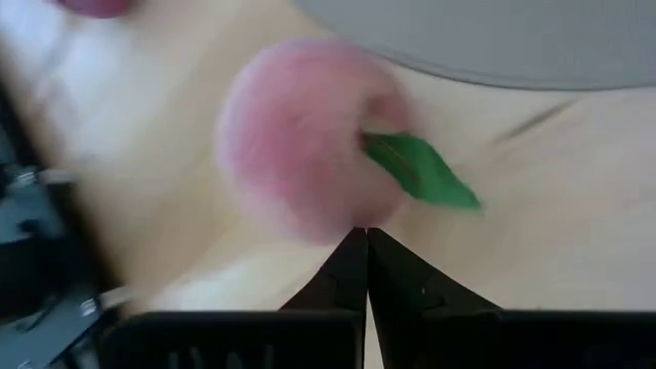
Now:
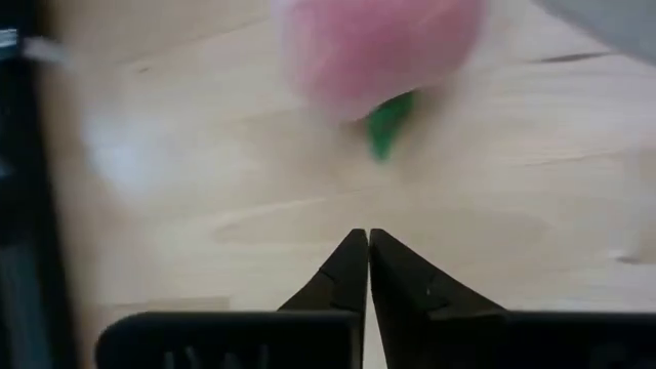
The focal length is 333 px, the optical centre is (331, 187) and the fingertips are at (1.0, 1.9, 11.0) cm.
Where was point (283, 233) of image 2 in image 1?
out of view
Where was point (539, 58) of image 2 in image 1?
[506, 132]
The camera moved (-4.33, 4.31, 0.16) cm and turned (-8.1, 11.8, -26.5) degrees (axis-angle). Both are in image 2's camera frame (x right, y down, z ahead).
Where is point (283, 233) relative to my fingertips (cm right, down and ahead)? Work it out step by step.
Match in image 1: out of view, so can't triangulate
Depth ≈ 19.3 cm
Right of the camera = (x - centre x) × depth / focal length = (283 - 331) × 19.3 / 333 = -2.8 cm
Down from the camera = (y - centre y) × depth / focal length = (233 - 187) × 19.3 / 333 = 2.7 cm
Offset = (right, down, depth) - fingertips = (-2.8, 2.7, 19.3) - (1.0, 1.9, 11.0) = (-3.8, 0.8, 8.3) cm
Between the fingers? no
